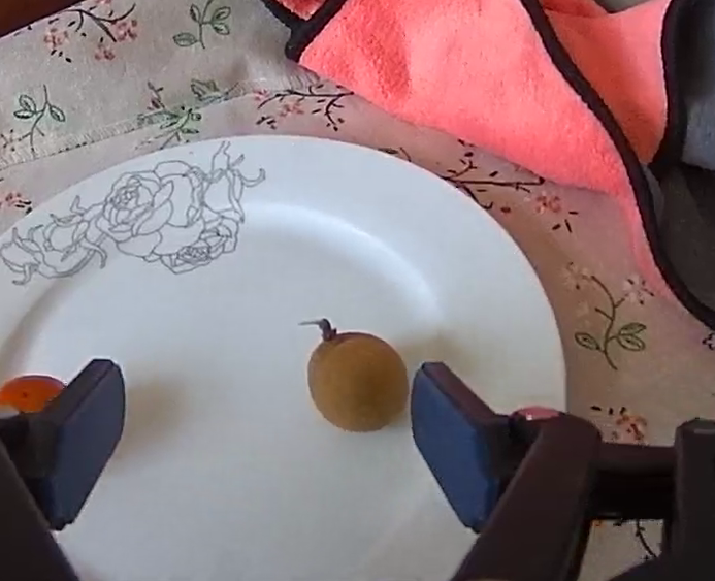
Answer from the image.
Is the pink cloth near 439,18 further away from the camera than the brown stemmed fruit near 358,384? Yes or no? Yes.
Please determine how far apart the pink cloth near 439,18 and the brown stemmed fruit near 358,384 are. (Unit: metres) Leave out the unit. 0.161
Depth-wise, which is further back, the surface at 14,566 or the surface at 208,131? surface at 208,131
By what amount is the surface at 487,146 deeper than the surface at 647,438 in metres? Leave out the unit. 0.073
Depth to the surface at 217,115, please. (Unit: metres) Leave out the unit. 0.314
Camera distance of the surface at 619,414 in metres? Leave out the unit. 0.209
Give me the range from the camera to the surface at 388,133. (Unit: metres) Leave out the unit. 0.297
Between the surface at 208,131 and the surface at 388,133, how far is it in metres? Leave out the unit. 0.074
